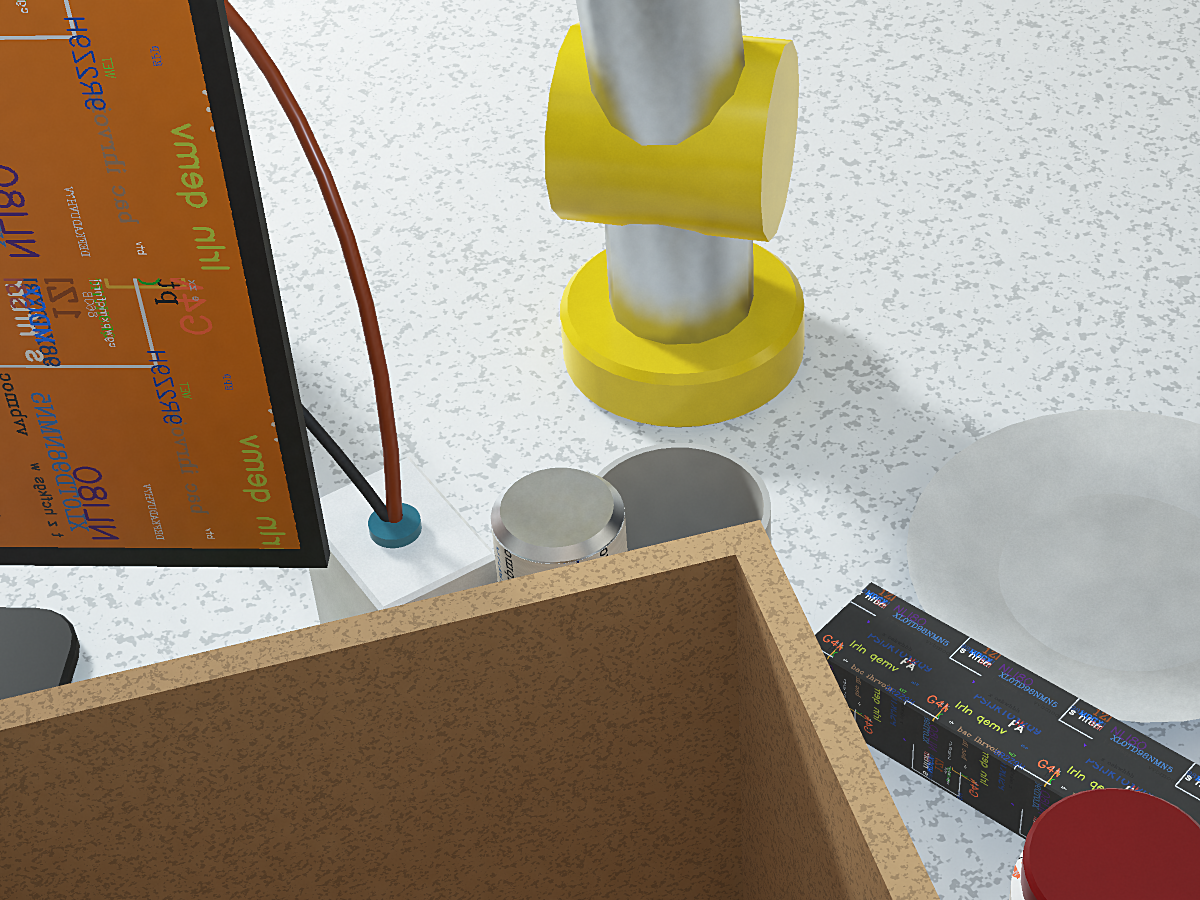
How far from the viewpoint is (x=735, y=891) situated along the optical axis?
2.894 ft

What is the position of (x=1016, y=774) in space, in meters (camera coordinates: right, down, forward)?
(0.166, 0.129, 0.914)

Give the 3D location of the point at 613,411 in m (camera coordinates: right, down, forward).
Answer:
(0.007, -0.019, 1.133)

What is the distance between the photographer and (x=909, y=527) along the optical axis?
104.4cm

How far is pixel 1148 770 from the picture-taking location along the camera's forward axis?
2.980ft

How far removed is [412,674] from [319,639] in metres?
0.03

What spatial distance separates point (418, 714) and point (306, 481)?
5.17 inches

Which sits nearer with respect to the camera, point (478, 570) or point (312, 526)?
point (312, 526)

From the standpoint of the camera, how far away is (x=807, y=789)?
0.73 m

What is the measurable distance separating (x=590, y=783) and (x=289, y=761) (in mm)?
113

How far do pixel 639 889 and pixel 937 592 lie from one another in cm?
22.8

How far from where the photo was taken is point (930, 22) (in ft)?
4.54

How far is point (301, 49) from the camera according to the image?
1.40m

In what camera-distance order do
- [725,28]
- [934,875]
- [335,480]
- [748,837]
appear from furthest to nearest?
[335,480] → [725,28] → [934,875] → [748,837]

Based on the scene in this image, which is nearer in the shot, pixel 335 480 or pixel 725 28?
pixel 725 28

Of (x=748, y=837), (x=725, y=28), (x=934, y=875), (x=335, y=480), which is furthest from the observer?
(x=335, y=480)

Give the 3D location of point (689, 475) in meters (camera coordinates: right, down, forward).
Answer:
(0.039, 0.011, 1.008)

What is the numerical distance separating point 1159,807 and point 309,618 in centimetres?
42.0

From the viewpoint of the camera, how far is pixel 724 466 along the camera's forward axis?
995mm

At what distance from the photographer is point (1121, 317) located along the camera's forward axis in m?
1.17

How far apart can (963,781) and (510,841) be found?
0.711 ft

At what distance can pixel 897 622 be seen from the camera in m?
0.97
